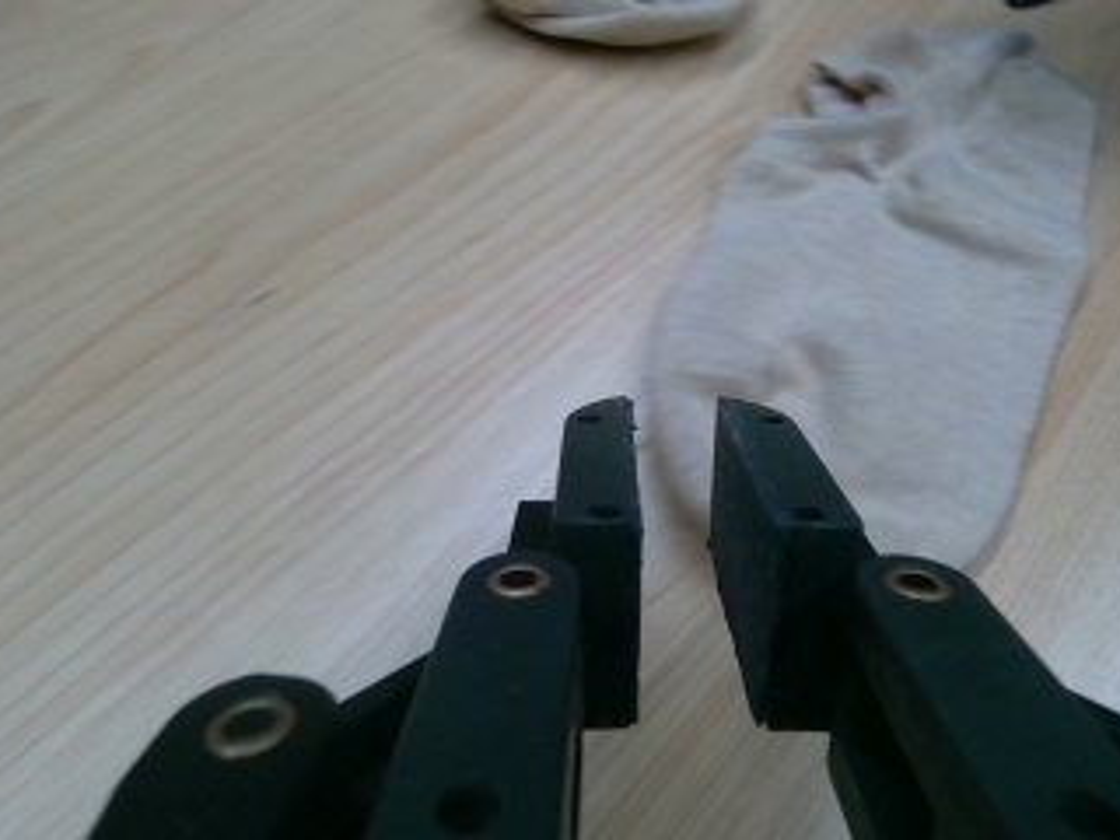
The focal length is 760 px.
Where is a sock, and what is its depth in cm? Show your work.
Pixel: (873, 295)
Edges: (707, 231), (1057, 344)
Apparent span = √((1057 − 707)² + (344 − 231)²) = 368 px
Real span ≈ 8.2 cm
Depth = focal length × real span ÷ apparent span = 760 × 8.2 ÷ 368 = 16.9 cm
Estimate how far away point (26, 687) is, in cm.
12.9
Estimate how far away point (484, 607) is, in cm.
6.7
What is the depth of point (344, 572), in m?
0.140
